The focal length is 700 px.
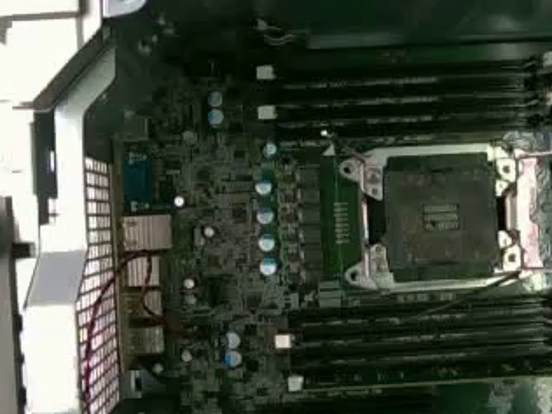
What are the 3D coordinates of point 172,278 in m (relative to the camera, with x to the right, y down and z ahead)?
(-0.054, 0.037, 0.361)

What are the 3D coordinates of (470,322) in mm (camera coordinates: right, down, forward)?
(102, 60, 360)

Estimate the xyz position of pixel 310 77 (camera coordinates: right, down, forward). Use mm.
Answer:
(18, -67, 361)

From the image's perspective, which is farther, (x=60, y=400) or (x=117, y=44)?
(x=117, y=44)

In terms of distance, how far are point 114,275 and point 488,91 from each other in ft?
0.695

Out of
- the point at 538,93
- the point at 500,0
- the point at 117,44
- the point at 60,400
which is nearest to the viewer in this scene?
the point at 60,400

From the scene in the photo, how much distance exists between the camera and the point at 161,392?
0.361 metres

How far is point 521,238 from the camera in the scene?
14.02 inches

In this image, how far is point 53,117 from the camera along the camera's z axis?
9.06 inches

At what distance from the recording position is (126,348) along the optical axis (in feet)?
1.103

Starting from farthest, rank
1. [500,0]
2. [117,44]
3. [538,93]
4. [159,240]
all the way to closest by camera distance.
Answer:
[538,93] → [159,240] → [500,0] → [117,44]

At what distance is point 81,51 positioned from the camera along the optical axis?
218 mm

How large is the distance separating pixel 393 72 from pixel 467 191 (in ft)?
0.240

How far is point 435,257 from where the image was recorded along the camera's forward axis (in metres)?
0.360

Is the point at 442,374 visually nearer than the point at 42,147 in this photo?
No

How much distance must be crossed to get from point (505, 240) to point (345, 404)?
0.120 meters

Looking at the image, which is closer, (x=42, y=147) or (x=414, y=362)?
(x=42, y=147)

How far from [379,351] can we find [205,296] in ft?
0.312

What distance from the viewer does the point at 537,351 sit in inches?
14.01

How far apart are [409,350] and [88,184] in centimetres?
19.9

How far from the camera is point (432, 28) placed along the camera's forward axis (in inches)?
13.40

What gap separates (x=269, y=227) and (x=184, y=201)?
47 mm

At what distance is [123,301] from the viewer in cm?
33.5
